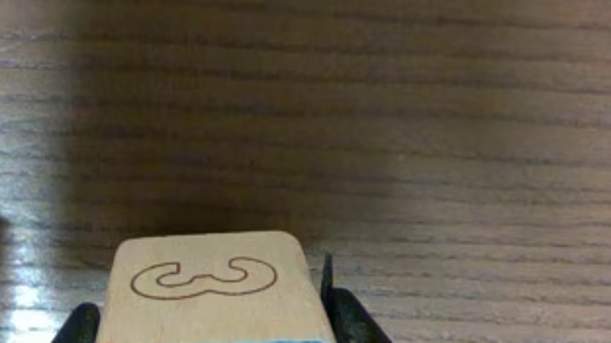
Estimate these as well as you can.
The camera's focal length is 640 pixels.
(1) Please verify whether the lens is less than 9.2in from the spot at x=420, y=118. Return a boolean.
Solution: True
(2) From the viewpoint of this shot, is the spot at x=324, y=214 under 7in away? Return a boolean.
Solution: True
(3) If I'm looking through this camera, how far away is the spot at x=392, y=24?
Solution: 4.3in
